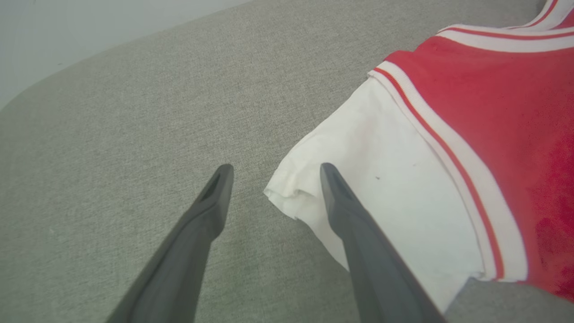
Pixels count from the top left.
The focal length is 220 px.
closest to cam between pixel (x=444, y=54) and pixel (x=79, y=38)?
[1] pixel (x=79, y=38)
[2] pixel (x=444, y=54)
=> 2
How far does pixel (x=395, y=79) sit from pixel (x=356, y=260)?
[1] 6.8 cm
[2] 9.8 cm
[3] 14.2 cm
=> 3
What's the z-distance of pixel (x=356, y=260) from the camera?
[1] 25.8 cm
[2] 6.8 cm
[3] 16.6 cm
[4] 10.6 cm
=> 2
What's the distance to pixel (x=416, y=220) from the camera position?
[1] 26.8 cm
[2] 58.3 cm
[3] 12.3 cm
=> 3
If you measured straight from pixel (x=503, y=158) to pixel (x=416, y=220) with a ruler, what would you get?
[1] 12.0 cm
[2] 6.0 cm
[3] 23.9 cm
[4] 3.0 cm
=> 2
How far does pixel (x=503, y=158) lie from the point of view of this shot?
[1] 11.8 cm
[2] 23.2 cm
[3] 5.9 cm
[4] 3.0 cm
=> 1
In this picture, how far from the camera is pixel (x=395, y=79)?
[1] 1.6 cm
[2] 7.5 cm
[3] 3.5 cm
[4] 16.1 cm
=> 4
Pixel (x=79, y=38) from pixel (x=444, y=54), distance?
[1] 277.2 cm
[2] 58.1 cm
[3] 605.5 cm
[4] 126.9 cm
=> 2
